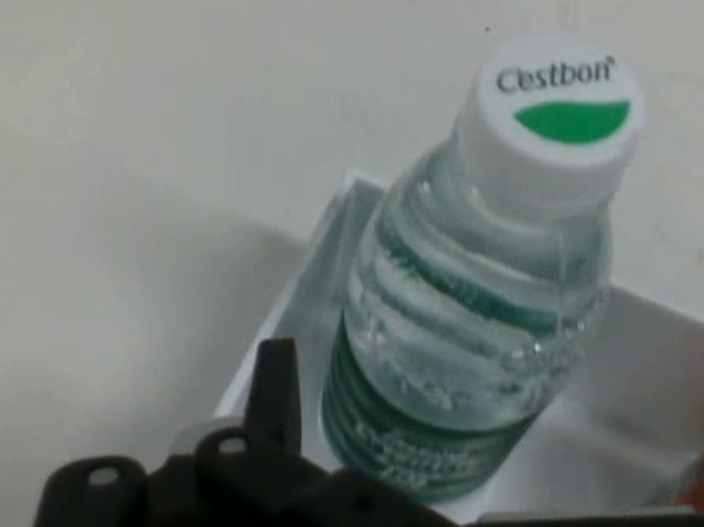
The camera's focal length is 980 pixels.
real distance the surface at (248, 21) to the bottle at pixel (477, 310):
0.258 m
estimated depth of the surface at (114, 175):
0.377 m
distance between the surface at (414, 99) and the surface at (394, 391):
0.205 m
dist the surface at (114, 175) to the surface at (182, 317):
0.066 m
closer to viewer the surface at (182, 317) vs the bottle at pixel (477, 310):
the bottle at pixel (477, 310)
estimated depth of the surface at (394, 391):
0.233 m
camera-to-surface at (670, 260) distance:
0.385 m
